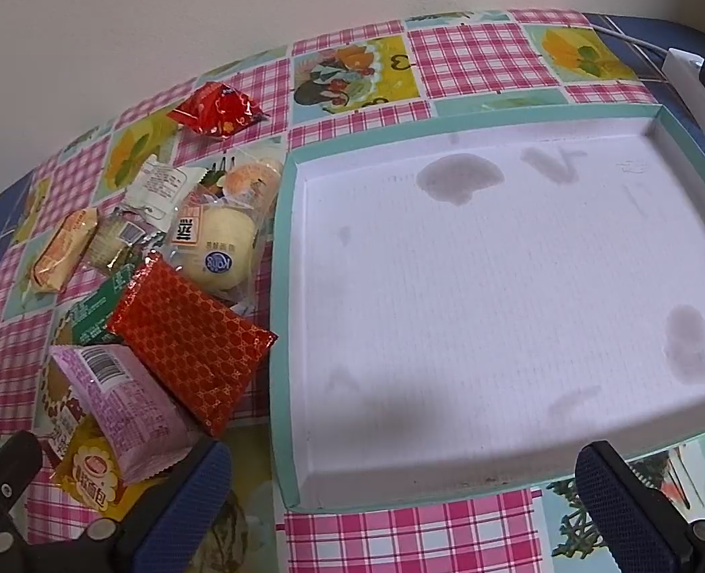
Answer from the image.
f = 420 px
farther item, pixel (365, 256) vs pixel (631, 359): pixel (365, 256)
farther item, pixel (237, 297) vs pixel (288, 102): pixel (288, 102)
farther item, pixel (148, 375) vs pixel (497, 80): pixel (497, 80)
